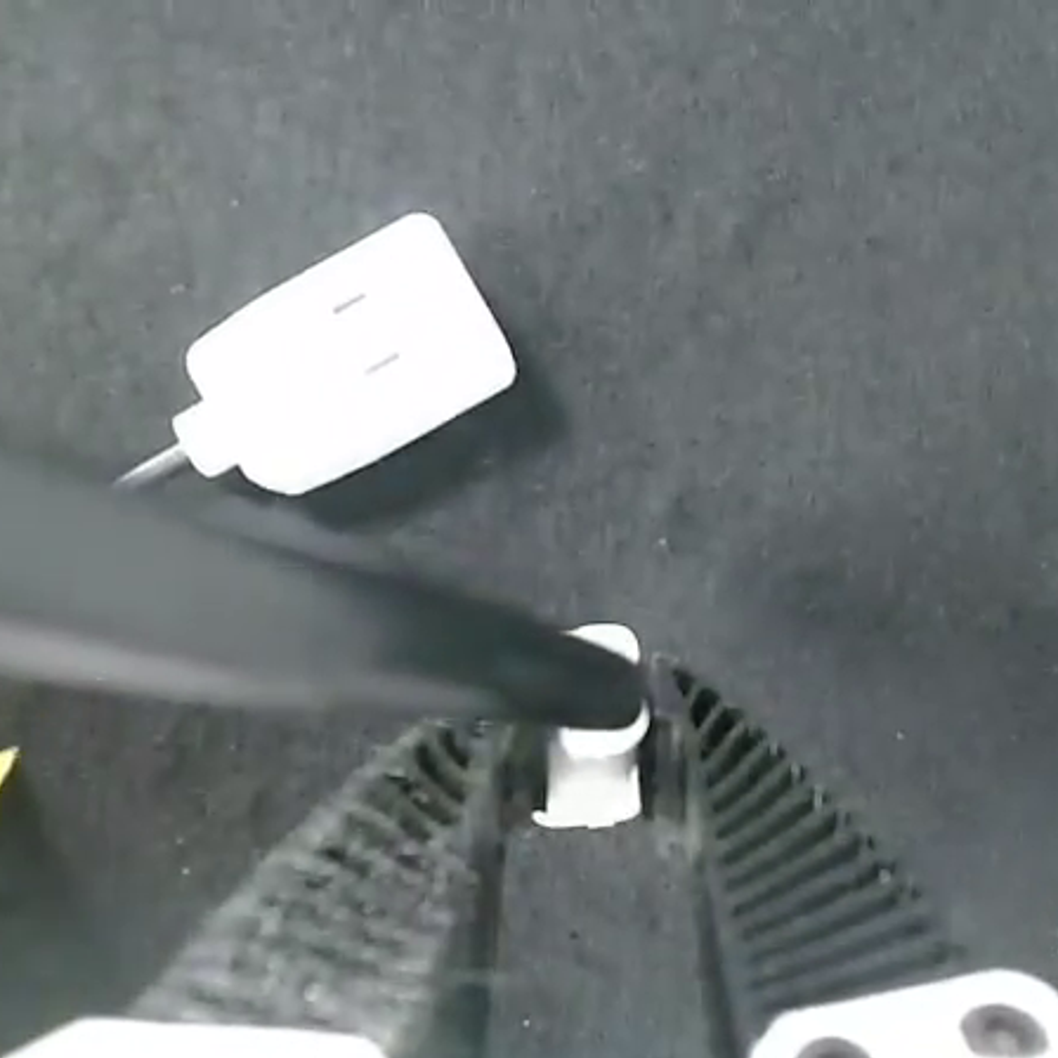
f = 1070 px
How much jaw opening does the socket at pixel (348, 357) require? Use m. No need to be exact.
It measures about 0.03 meters.
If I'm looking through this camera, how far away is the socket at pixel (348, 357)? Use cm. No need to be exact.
About 17 centimeters from the camera.
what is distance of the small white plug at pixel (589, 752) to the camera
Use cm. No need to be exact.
The small white plug at pixel (589, 752) sits about 12 centimeters away.
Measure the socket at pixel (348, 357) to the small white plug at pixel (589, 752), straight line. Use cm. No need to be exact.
Best guess: 9 centimeters.
